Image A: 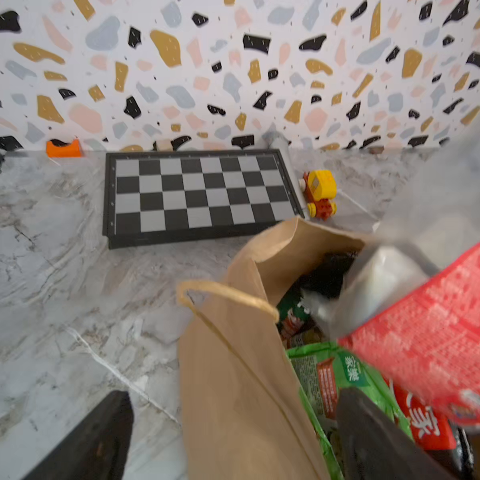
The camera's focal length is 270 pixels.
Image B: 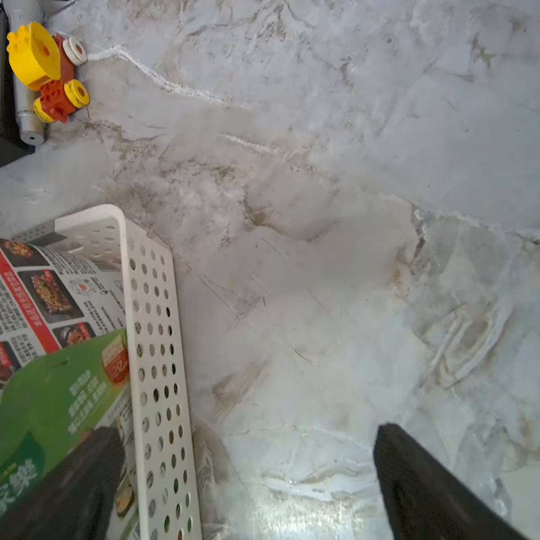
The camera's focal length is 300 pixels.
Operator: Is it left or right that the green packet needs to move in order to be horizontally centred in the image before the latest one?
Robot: left
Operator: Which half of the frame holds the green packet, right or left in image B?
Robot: left
